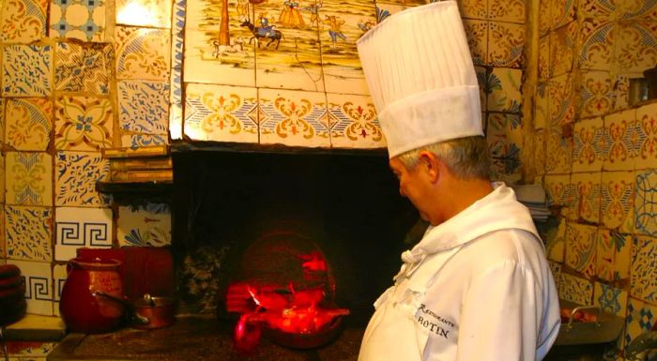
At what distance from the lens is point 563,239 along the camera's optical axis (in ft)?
6.16

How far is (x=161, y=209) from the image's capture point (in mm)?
1941

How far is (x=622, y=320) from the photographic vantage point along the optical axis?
1.54m

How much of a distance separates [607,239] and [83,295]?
1.83m

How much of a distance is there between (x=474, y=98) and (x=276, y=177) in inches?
43.6

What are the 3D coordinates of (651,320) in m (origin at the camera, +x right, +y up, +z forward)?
(0.98, -0.42, 1.42)

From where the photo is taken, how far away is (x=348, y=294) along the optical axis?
2.00 m

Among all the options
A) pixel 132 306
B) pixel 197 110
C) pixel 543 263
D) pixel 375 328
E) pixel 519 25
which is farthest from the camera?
pixel 519 25

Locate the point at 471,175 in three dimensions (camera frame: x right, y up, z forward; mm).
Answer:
(290, 9, 946)

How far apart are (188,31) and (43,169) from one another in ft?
2.87

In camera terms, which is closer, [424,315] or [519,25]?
[424,315]

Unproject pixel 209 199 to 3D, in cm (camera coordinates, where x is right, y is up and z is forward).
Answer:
(-48, -8, 190)

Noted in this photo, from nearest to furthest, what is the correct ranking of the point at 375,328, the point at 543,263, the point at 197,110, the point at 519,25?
the point at 543,263 < the point at 375,328 < the point at 197,110 < the point at 519,25

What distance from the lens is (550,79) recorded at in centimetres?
203

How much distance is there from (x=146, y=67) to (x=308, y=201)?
867 mm

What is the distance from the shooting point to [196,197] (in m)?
1.84

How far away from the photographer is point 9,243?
191cm

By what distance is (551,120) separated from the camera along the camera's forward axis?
79.0 inches

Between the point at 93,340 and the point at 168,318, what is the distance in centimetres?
27

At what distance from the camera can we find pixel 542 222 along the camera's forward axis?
196 cm

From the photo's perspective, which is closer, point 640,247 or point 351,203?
point 640,247

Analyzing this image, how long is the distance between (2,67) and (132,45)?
0.53m

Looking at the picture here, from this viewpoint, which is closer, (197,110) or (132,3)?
(197,110)
